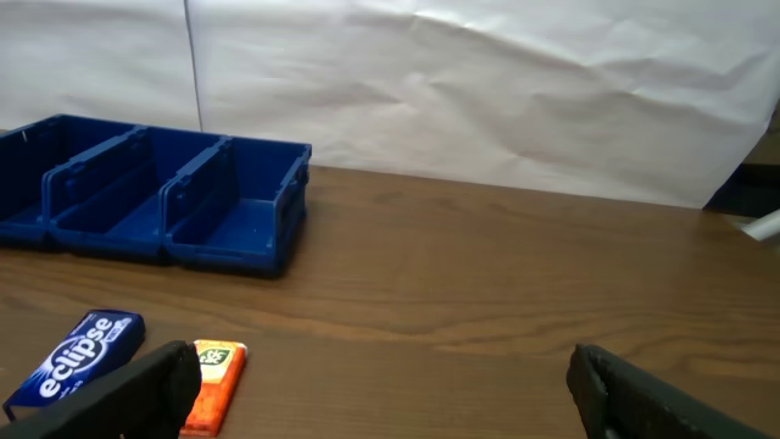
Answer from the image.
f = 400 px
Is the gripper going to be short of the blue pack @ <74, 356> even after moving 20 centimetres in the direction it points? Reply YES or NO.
NO
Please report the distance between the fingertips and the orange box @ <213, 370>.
20.9 centimetres
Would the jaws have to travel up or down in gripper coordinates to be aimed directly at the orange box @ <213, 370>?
Down
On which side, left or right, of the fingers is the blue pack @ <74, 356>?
Left
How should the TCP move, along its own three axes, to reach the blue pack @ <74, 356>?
20.0 centimetres left, 11.9 centimetres down, 10.3 centimetres forward
